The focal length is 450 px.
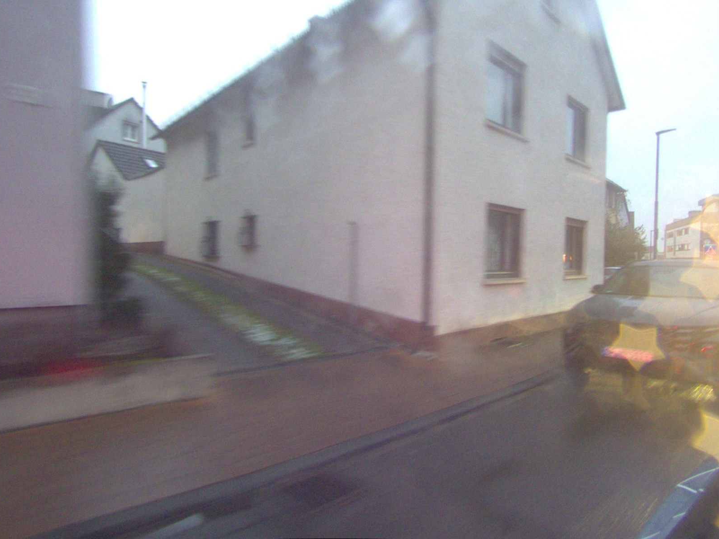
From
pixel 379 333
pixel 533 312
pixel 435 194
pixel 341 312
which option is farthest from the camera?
pixel 533 312

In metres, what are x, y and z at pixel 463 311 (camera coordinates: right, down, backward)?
(1.69, 0.67, -7.44)

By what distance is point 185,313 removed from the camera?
7719mm

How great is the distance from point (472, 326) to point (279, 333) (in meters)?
3.26

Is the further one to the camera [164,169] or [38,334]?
[164,169]

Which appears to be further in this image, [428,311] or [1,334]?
[428,311]

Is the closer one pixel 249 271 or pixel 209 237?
pixel 249 271

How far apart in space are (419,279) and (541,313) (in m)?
3.81

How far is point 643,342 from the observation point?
213 inches

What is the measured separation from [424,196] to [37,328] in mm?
5401

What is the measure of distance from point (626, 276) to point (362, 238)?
4414 millimetres

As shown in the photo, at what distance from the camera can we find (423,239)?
23.7 feet

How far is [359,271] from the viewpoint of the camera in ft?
27.4

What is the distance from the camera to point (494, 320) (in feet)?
27.1

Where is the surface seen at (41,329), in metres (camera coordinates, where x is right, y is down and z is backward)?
(-2.69, 0.49, -3.63)

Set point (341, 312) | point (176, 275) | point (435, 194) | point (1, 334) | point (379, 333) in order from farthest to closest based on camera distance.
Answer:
point (176, 275) > point (341, 312) > point (379, 333) > point (435, 194) > point (1, 334)

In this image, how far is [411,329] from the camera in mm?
7372

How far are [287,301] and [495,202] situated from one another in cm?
459

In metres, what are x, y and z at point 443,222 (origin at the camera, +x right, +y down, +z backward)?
(1.29, -0.71, -7.01)

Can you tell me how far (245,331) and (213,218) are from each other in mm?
7400

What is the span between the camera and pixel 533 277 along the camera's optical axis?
30.9 ft

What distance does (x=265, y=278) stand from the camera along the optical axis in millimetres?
11106

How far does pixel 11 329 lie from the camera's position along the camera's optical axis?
3413mm
